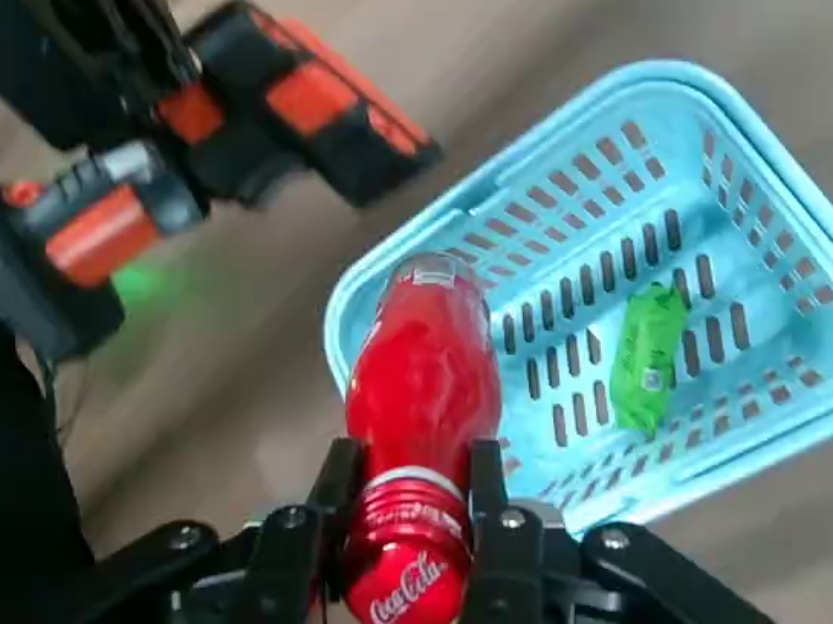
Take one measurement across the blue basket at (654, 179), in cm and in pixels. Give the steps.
Actual span ≈ 23.4 cm
Edges: (487, 162), (728, 484)
Span in pixels = √((728 - 487)² + (484 - 162)²) = 402 px
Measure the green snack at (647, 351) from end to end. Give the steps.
Actual span ≈ 11.7 cm
Edges: (635, 428), (659, 283)
Span in pixels = √((659 - 635)² + (428 - 283)²) = 147 px
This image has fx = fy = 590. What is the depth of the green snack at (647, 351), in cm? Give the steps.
Depth = focal length × actual span / span in pixels = 590 × 11.7 / 147 = 47.0 cm
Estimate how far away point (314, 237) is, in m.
0.687
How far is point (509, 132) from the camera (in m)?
0.587
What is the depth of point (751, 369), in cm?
45.9
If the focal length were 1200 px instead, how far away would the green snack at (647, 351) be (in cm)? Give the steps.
Depth = focal length × actual span / span in pixels = 1200 × 11.7 / 147 = 95.5 cm
